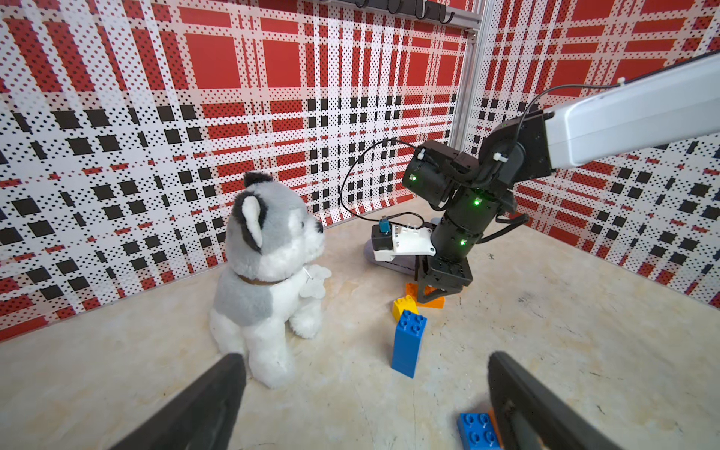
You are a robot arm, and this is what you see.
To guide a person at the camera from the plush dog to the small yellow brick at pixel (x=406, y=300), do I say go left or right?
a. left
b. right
b.
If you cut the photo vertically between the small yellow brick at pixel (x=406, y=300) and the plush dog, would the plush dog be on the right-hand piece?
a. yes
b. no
b.
